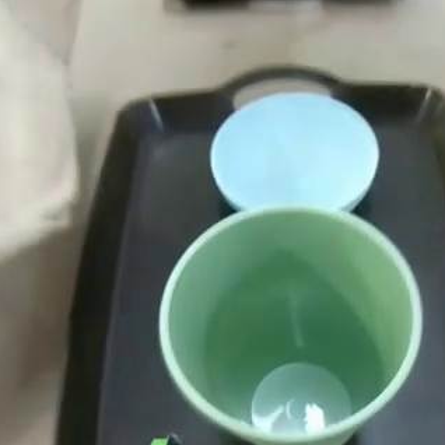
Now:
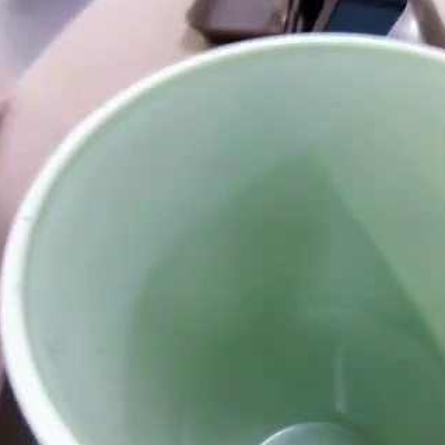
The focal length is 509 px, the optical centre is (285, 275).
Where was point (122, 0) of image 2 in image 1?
out of view
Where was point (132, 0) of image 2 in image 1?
out of view
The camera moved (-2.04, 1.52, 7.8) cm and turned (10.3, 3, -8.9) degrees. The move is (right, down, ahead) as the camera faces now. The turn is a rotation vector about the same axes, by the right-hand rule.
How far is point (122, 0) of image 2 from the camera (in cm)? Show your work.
Match in image 1: out of view, so can't triangulate
Estimated depth ≈ 58.0 cm
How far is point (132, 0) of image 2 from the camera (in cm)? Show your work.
Match in image 1: out of view, so can't triangulate
Estimated depth ≈ 57.9 cm
